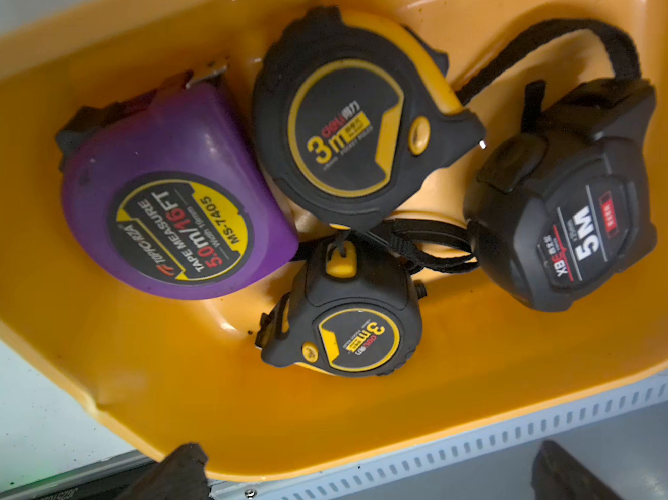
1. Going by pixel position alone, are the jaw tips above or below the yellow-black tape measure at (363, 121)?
below
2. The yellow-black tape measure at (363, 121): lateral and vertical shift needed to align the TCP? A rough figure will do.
0 inches left / 3 inches up
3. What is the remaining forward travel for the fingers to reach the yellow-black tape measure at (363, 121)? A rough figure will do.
2 inches
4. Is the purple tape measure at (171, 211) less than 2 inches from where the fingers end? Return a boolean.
false
